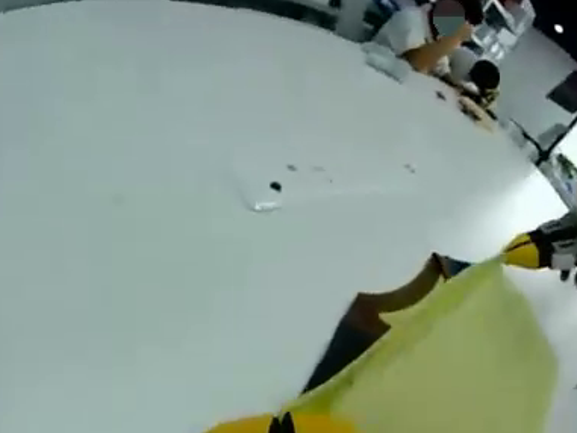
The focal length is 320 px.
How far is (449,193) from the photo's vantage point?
425mm

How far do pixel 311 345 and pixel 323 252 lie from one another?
0.250ft

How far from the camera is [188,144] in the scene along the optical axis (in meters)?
0.25

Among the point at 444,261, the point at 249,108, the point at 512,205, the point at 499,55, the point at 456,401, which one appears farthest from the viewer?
the point at 499,55

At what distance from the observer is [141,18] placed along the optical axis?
427 millimetres

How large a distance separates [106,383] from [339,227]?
204 millimetres

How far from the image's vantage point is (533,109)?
3.53 meters

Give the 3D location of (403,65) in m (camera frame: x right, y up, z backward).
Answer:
(0.310, 0.425, -0.778)

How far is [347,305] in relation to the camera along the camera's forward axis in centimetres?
21.1

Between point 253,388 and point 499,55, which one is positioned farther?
point 499,55

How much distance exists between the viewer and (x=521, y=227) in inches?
20.78

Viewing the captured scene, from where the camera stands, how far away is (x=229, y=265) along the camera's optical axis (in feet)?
0.64

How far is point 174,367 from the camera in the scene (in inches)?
5.46

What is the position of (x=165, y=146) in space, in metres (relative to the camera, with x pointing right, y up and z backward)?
(-0.097, 0.059, -0.242)

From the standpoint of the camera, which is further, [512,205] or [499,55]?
[499,55]

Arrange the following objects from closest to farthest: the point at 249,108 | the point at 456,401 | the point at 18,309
the point at 18,309, the point at 456,401, the point at 249,108

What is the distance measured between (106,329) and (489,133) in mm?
1339

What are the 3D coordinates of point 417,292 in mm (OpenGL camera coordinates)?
(105, -60, -241)

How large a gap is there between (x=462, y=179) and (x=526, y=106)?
4748mm

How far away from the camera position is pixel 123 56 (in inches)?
12.53

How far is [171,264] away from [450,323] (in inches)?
8.58

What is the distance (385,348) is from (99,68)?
1.256 ft

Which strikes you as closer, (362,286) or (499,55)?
(362,286)
